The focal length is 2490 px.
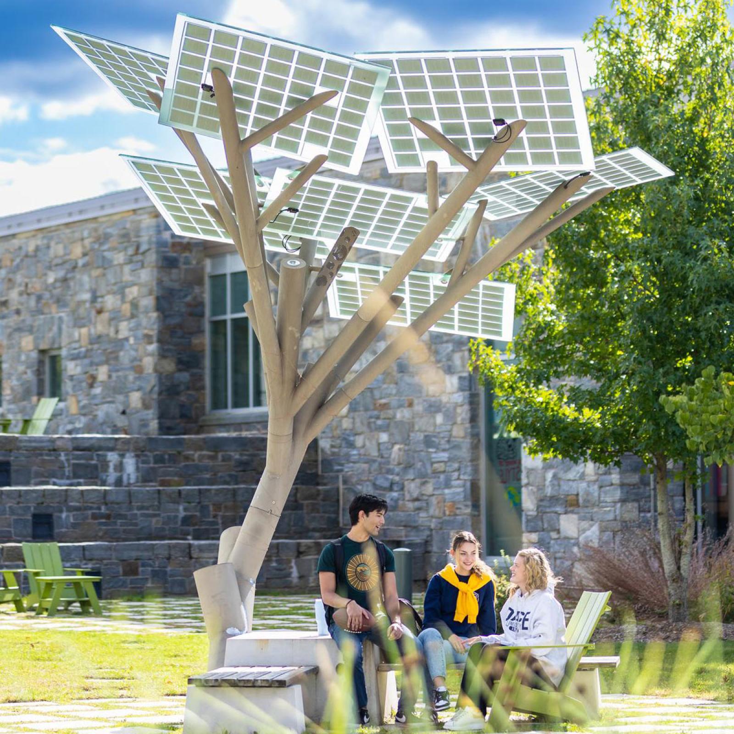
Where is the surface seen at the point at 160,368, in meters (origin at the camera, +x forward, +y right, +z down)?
(45.28, -3.75, 0.02)

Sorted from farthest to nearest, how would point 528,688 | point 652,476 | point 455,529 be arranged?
point 455,529 → point 652,476 → point 528,688

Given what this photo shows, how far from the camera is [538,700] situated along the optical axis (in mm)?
14476

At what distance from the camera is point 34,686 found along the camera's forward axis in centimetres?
1797

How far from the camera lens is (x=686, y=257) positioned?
79.1ft

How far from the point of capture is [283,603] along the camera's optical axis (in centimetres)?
3158

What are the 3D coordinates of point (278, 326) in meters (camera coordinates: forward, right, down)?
(16.43, -0.59, -0.27)

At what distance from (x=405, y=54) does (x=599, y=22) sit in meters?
10.7

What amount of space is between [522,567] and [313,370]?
2.36 m

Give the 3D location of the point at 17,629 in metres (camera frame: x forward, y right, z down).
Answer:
(26.14, -3.67, 2.75)

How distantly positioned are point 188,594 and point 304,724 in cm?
2067

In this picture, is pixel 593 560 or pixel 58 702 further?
pixel 593 560

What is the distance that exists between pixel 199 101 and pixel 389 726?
397 centimetres

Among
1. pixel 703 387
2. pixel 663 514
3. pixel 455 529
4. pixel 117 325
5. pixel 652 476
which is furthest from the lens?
pixel 117 325

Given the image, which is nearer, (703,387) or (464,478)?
(703,387)

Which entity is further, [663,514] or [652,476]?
[652,476]

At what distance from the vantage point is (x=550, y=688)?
1453 cm

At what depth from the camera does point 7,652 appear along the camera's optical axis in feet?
71.9

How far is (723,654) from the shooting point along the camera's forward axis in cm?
2071

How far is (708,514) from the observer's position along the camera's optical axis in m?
31.2

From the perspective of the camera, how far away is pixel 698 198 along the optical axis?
979 inches

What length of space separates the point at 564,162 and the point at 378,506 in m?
2.84

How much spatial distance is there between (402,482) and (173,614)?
1028cm
